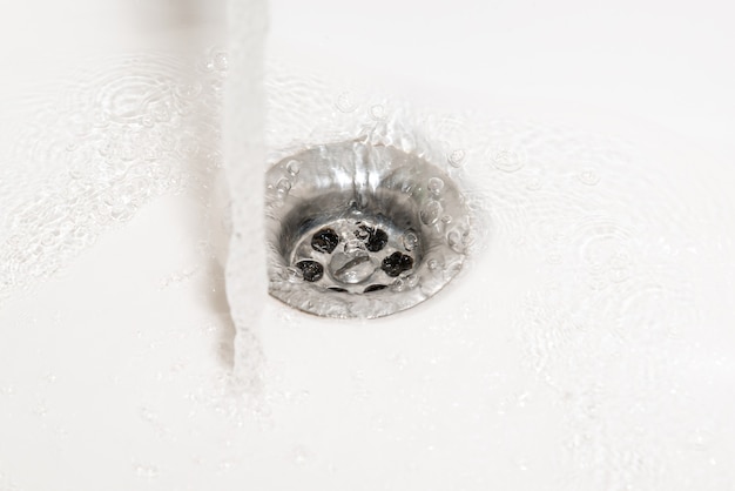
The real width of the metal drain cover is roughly 5.9 centimetres.
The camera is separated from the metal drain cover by 48.0 centimetres.
